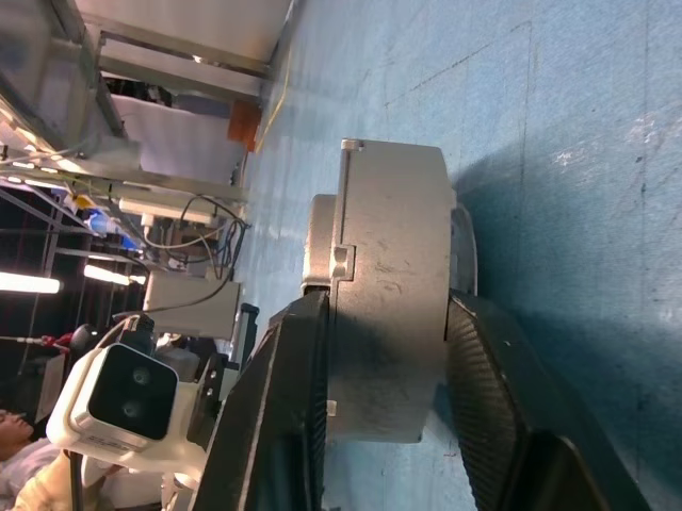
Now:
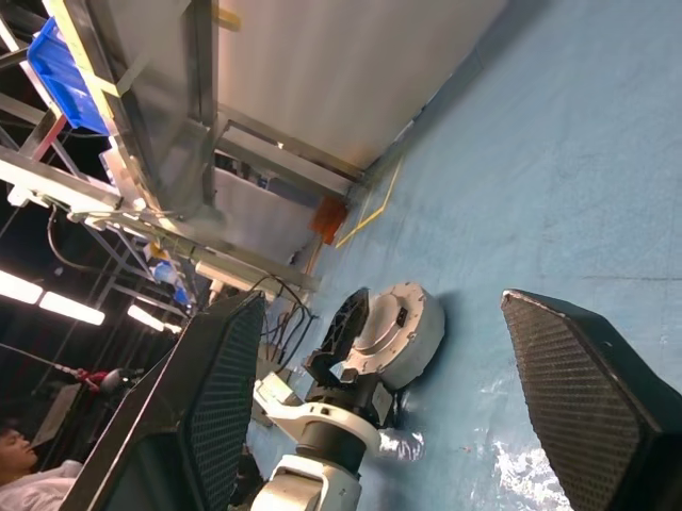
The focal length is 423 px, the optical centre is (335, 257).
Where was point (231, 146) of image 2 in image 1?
[117, 63]
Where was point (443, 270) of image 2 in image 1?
[324, 134]
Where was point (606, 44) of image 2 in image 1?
out of view
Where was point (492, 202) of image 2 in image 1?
[353, 45]
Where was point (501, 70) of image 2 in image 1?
out of view
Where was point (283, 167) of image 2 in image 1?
[183, 78]
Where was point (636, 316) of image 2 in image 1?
[448, 107]
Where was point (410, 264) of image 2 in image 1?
[304, 141]
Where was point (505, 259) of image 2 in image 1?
[363, 99]
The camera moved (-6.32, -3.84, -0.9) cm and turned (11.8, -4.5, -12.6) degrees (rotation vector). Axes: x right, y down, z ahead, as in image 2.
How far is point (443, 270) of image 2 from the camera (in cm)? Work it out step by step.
In image 1: (324, 134)
Lens distortion: small
With the camera's turn undone = (324, 134) rotated by (-11.8, 4.5, 12.6) degrees = (374, 228)
Parallax in x = 374 - 443 = -69 px
Pixels from centre = 374 - 335 = 39 px
Depth = (focal length * move right - pixels from centre * move ahead) / parallax = (423 * (-6.32) - 39 * (-0.9)) / (-69) = (-2673.36 - (-35.1)) / (-69) = -2638.26 / (-69) = 38.2 cm
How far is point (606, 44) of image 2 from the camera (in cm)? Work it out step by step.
In image 1: out of view, so can't triangulate
Depth by eye ≈ 29.1 cm
